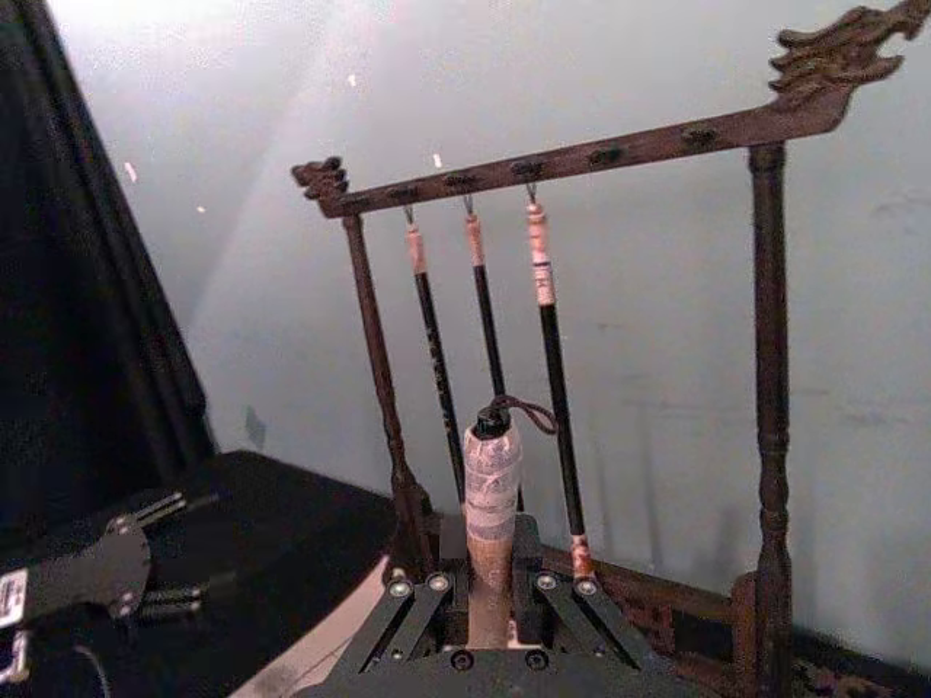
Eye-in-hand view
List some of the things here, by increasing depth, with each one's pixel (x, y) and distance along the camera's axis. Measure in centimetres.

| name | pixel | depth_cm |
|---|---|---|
| dark wooden brush rack | [735, 644] | 29.1 |
| black curtain | [102, 400] | 91.0 |

